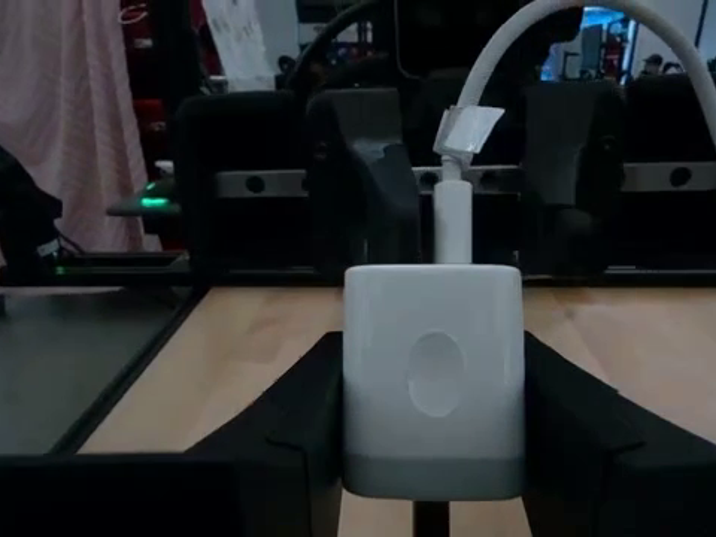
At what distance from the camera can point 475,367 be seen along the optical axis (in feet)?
0.269

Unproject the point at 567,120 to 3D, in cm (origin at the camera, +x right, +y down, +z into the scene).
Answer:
(6.4, -4.5, 14.5)

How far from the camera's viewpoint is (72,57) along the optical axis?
7.551ft

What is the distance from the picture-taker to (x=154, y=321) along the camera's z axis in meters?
0.575

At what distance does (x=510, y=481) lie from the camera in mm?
80

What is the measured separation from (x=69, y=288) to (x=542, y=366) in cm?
74.7

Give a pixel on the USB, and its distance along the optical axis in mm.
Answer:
(451, 211), 98 mm

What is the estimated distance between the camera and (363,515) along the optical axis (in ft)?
0.997

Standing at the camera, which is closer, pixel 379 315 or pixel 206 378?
pixel 379 315

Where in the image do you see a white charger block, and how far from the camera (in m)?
(431,379), 0.082 m

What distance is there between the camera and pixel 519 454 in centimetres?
8.2

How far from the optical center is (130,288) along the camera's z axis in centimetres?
67.0

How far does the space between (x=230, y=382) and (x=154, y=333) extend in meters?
0.148

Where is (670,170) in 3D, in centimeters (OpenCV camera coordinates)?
(10.9, -3.4, 16.3)

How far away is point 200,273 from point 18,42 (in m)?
2.405

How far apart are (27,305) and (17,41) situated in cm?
150.5

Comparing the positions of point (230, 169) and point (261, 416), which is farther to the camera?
point (230, 169)

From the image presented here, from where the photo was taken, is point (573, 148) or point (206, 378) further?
point (206, 378)

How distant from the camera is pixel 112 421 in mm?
402
